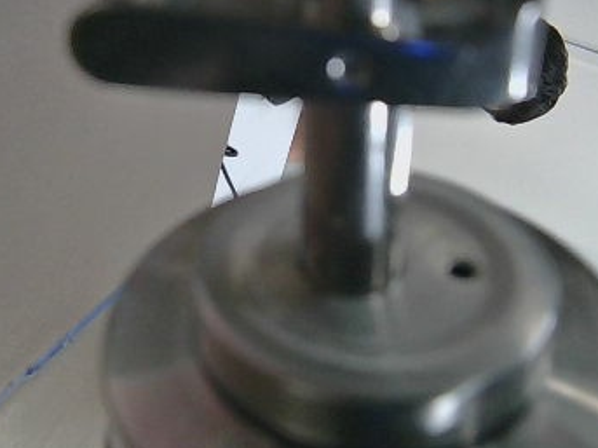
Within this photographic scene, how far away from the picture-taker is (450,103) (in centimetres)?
11.4

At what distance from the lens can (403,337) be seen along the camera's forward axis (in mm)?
119

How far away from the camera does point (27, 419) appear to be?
52.5 cm

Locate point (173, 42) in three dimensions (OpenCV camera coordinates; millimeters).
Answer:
(-17, -25, 108)

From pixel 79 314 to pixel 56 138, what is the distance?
0.559ft

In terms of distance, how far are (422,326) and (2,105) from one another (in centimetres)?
27.8

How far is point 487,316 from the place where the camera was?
0.406ft

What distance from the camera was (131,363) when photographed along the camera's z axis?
0.127 m

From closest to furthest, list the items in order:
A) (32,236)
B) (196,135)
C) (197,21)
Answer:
(197,21) < (32,236) < (196,135)

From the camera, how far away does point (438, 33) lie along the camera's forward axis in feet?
0.363

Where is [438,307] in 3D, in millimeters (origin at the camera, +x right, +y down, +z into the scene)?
(21, 13, 125)

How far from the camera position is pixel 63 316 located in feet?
1.684

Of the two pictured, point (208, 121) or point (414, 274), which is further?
point (208, 121)

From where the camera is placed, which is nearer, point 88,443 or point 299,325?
point 299,325

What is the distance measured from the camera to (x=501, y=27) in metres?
0.114

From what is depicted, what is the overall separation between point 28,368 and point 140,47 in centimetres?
42.7

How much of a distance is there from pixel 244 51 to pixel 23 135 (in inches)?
11.58

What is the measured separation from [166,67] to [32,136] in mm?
294

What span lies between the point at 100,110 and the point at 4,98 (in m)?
0.096

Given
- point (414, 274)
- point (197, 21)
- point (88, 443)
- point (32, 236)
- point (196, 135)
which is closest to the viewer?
point (197, 21)

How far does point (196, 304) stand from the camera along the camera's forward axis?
130 millimetres

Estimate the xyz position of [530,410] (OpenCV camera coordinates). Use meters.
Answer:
(0.033, 0.027, 0.121)

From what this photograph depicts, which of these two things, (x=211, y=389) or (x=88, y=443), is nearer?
(x=211, y=389)
